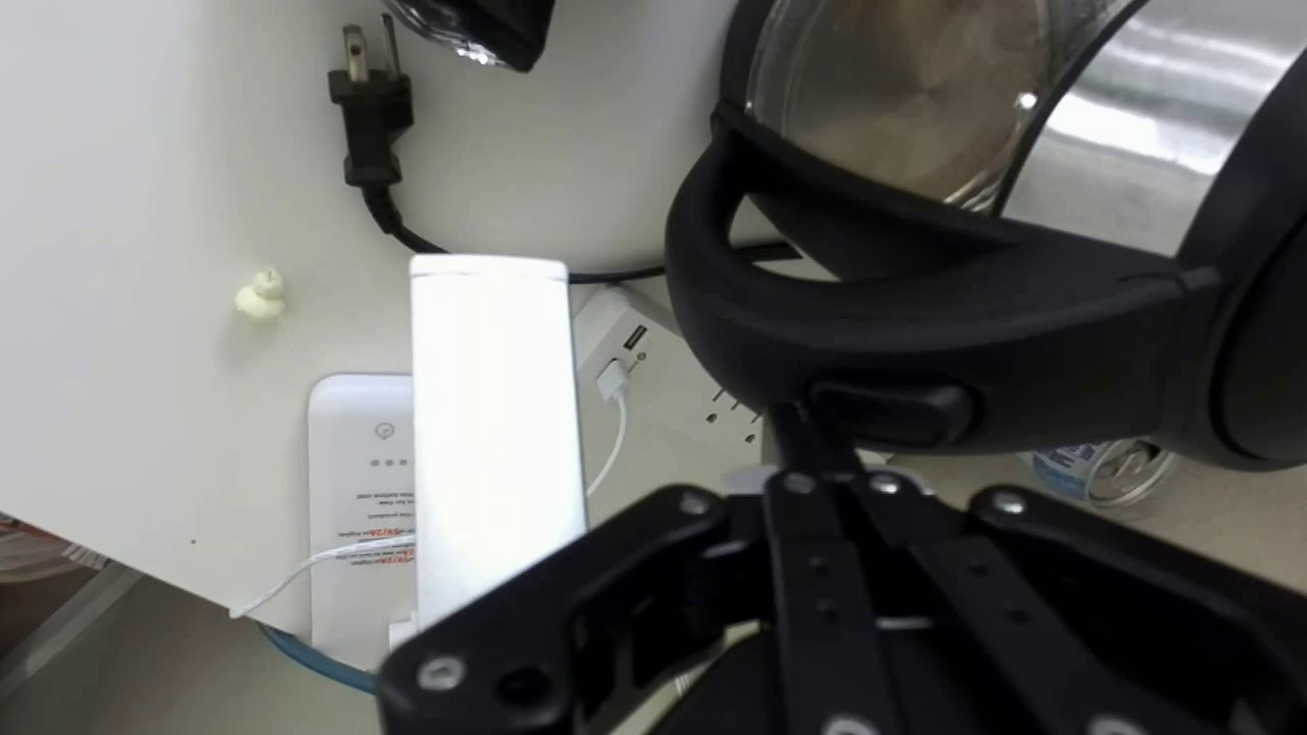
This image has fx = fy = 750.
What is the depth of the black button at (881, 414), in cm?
15.6
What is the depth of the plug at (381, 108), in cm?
25.7
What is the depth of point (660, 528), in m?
0.113
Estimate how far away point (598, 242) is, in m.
0.330
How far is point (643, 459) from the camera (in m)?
0.375
